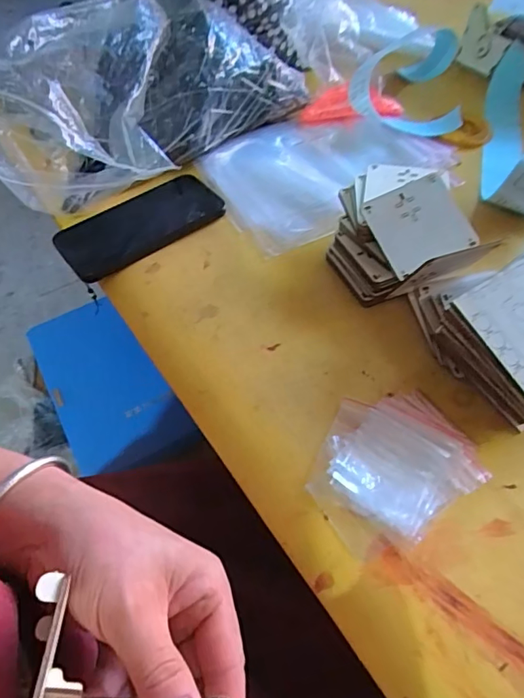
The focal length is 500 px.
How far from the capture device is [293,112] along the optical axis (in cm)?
61.1

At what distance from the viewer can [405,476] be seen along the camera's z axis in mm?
332

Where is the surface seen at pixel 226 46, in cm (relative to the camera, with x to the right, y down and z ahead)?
(-3.7, -31.6, 52.0)

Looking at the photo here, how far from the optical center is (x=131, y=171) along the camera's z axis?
19.37 inches

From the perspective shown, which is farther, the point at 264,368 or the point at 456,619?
the point at 264,368

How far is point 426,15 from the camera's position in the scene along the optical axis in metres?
0.790

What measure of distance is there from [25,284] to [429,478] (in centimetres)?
151.0

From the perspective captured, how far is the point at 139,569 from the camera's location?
0.246 metres

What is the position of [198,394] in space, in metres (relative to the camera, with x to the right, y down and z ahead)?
(-0.051, 0.036, 0.396)

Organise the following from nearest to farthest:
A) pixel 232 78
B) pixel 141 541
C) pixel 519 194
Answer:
pixel 141 541 < pixel 519 194 < pixel 232 78

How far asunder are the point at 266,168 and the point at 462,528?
0.422 metres

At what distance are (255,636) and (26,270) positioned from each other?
1447 mm

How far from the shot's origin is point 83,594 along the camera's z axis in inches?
9.36

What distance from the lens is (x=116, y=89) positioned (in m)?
0.463

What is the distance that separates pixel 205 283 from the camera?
456 millimetres

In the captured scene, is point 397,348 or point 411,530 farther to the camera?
point 397,348

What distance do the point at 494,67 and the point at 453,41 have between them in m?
0.074

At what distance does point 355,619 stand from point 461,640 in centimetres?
5.9

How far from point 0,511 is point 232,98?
1.499 feet

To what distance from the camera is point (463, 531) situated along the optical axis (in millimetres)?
316

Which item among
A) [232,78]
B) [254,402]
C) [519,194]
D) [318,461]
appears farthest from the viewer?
[232,78]

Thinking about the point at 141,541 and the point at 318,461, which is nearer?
the point at 141,541

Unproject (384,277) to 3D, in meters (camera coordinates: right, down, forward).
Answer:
(0.101, -0.058, 0.408)
